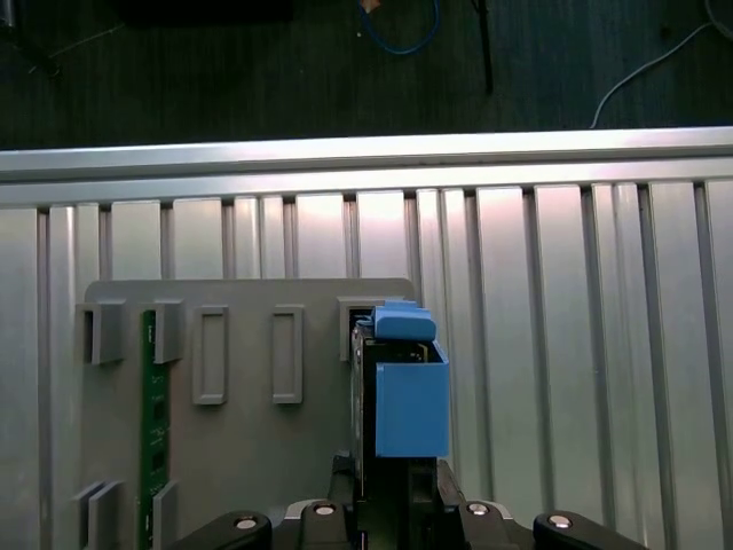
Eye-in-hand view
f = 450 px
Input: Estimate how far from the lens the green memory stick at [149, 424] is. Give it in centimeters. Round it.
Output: 26 centimeters
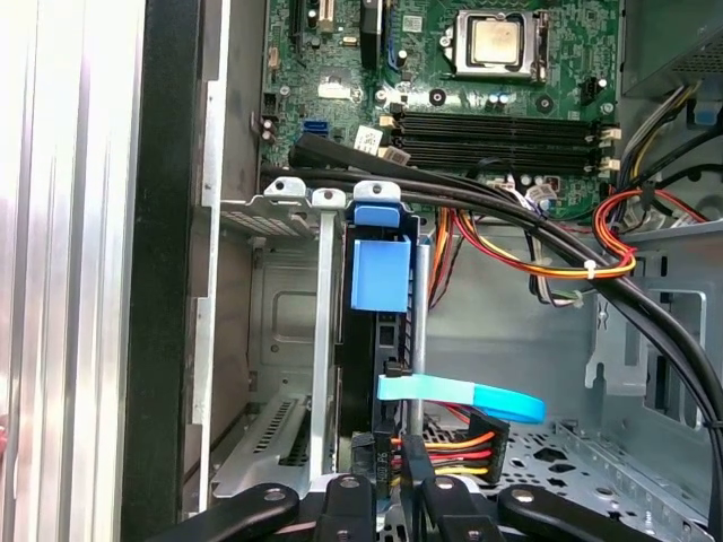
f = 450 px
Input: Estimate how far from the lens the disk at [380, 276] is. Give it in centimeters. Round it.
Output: 17 centimeters
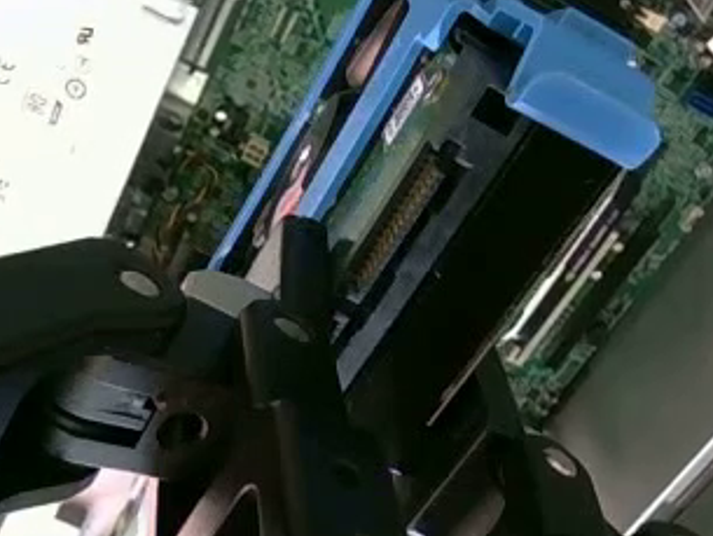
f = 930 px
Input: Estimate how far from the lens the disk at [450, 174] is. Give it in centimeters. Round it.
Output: 13 centimeters
